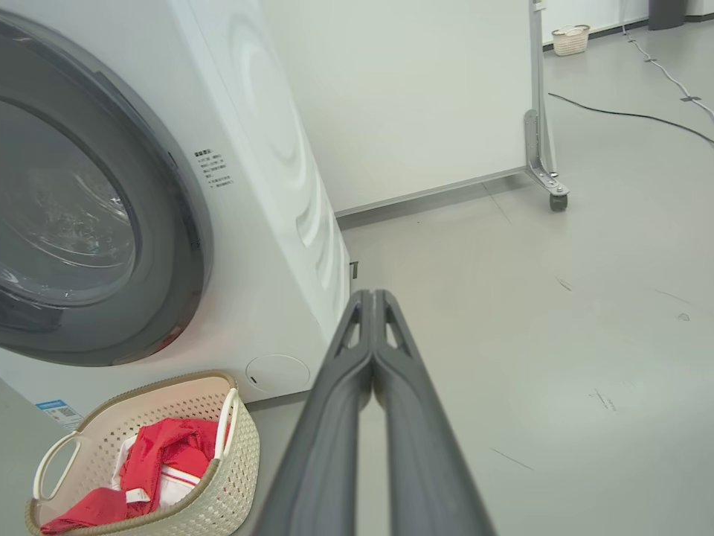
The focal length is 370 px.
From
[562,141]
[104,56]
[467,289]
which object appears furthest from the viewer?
[562,141]

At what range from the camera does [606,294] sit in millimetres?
606

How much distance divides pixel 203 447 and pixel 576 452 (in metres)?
0.536

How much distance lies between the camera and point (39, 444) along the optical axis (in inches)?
29.36

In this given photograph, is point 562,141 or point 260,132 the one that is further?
point 562,141

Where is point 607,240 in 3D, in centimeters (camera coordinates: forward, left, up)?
(72.6, -50.4, 5.6)

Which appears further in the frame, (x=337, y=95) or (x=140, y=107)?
(x=337, y=95)

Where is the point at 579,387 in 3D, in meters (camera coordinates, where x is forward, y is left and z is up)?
(0.484, -0.309, -0.165)

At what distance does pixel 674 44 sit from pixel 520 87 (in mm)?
1612

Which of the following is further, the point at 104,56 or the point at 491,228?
the point at 491,228

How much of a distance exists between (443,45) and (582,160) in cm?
52.5

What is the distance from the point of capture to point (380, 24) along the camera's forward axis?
0.896 metres

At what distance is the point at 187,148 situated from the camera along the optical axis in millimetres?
416

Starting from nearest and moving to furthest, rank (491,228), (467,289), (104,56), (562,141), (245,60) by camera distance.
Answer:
(104,56), (245,60), (467,289), (491,228), (562,141)

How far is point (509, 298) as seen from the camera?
2.259ft

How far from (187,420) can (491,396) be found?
1.590 ft

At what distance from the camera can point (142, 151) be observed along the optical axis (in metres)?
0.383

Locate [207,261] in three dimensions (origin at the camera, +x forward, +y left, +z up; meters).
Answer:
(0.450, 0.186, 0.007)

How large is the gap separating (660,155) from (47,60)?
4.075 ft

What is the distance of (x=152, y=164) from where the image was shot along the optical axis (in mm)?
388

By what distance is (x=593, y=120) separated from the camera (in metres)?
1.311

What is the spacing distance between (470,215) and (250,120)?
2.312 ft

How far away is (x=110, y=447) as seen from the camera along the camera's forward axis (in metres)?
0.573
